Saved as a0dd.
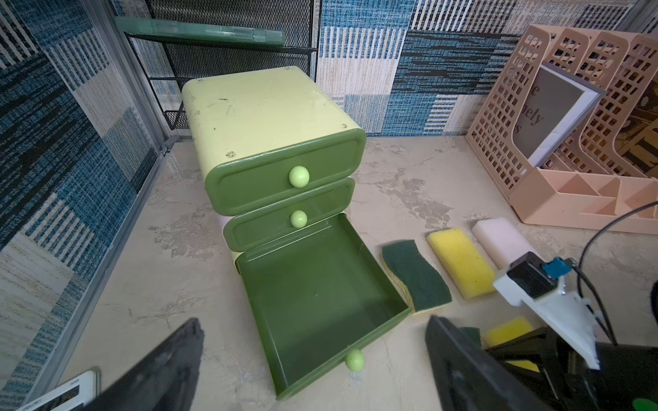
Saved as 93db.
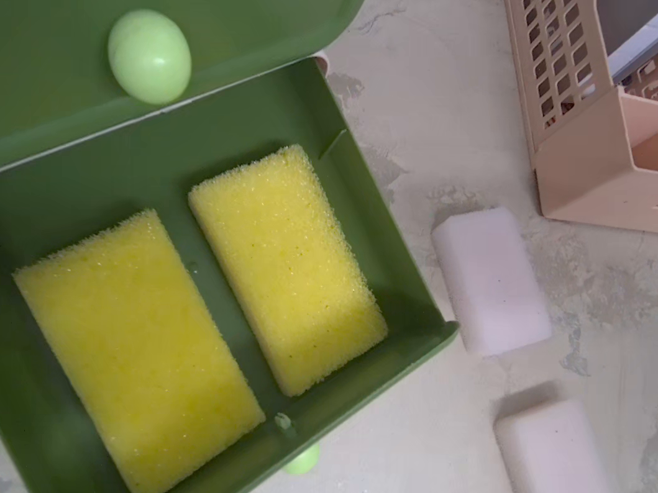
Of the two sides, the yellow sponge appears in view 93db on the left.
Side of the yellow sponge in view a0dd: right.
